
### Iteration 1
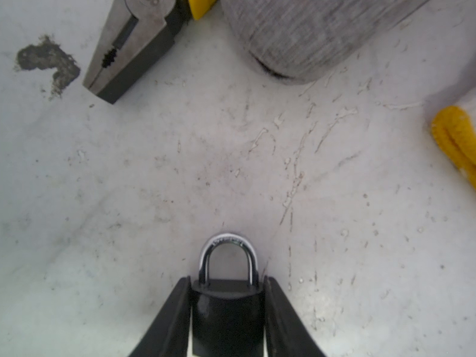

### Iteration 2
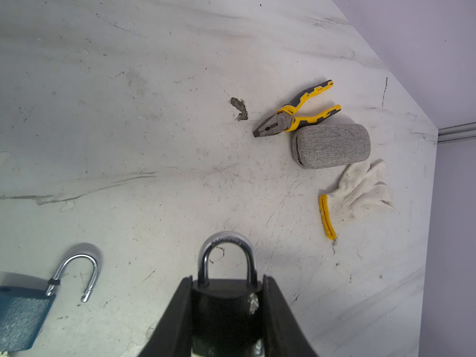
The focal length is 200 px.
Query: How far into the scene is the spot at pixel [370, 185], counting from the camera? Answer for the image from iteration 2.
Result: It's roughly 0.386 m from the lens.
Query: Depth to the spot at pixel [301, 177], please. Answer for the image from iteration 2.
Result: It's roughly 0.311 m from the lens.
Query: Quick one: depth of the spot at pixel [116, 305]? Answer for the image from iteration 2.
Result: I'd estimate 0.184 m.
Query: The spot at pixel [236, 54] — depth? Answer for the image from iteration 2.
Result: Looks like 0.262 m.
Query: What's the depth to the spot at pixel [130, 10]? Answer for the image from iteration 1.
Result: The depth is 0.078 m.
